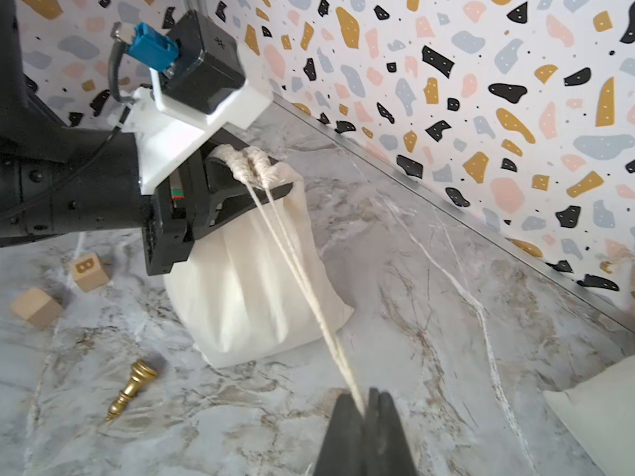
[INFO] Distance (the surface at [12, 260], the surface at [196, 136]): 47.5 centimeters.
[INFO] line length the surface at [71, 88] to the surface at [481, 102]: 70.6 centimeters.
[INFO] camera range to the surface at [12, 260]: 53.1 centimeters.
